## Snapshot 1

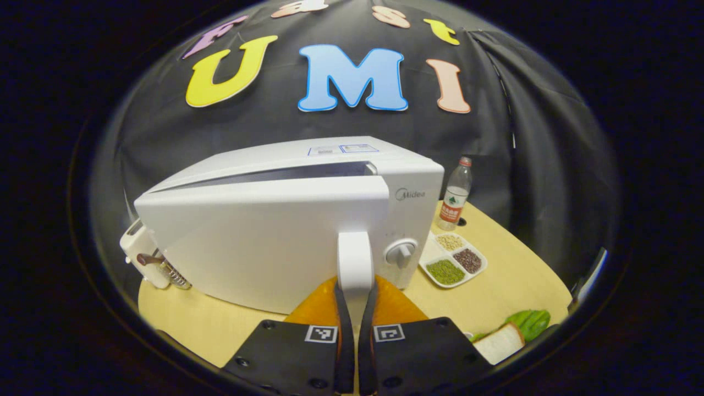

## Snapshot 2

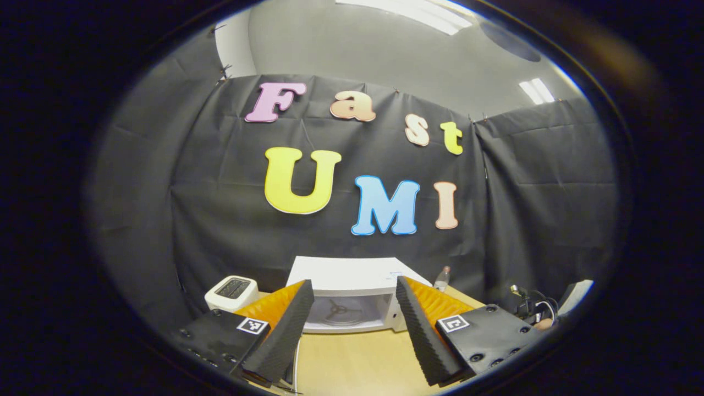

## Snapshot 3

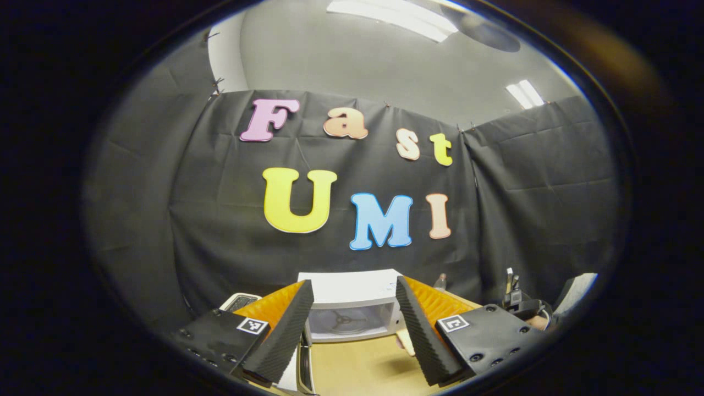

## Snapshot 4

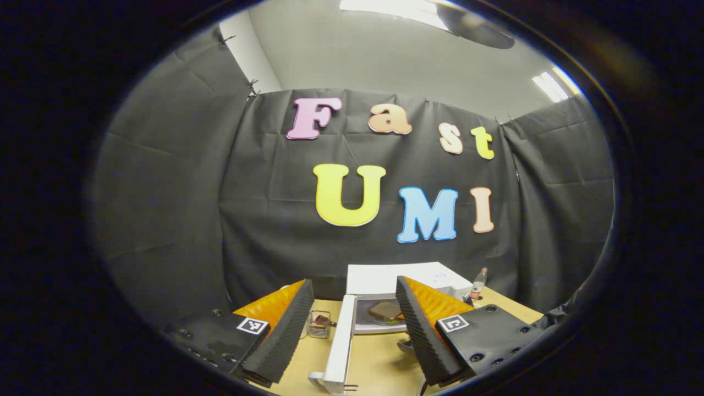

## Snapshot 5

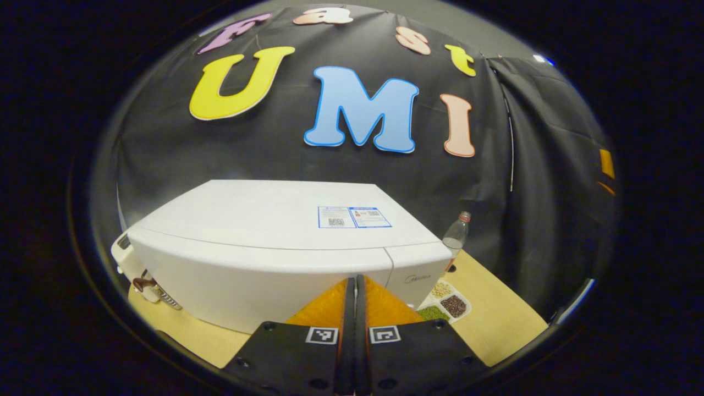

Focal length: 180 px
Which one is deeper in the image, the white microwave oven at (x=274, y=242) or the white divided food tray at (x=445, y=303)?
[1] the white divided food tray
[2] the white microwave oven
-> [1]
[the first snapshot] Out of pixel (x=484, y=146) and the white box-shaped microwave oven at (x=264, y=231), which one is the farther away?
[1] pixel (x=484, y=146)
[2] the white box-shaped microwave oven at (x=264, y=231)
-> [1]
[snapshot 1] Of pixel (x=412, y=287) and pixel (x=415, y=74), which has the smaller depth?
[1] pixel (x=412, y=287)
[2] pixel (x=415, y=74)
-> [1]
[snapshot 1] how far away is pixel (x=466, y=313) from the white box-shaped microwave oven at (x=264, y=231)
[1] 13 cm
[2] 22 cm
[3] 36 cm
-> [3]
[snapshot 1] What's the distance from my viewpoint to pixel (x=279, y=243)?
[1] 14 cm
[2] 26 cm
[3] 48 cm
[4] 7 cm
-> [1]
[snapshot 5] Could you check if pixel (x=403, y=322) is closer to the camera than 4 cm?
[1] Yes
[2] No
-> [2]
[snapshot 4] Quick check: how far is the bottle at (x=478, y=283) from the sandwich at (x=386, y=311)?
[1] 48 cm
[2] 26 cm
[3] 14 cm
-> [1]
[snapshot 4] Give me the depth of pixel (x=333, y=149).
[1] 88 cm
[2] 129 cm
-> [1]
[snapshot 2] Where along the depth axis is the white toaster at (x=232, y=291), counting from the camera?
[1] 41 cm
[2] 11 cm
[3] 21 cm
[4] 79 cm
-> [1]
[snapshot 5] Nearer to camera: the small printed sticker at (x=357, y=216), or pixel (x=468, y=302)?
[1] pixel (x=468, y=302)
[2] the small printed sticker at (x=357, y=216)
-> [2]
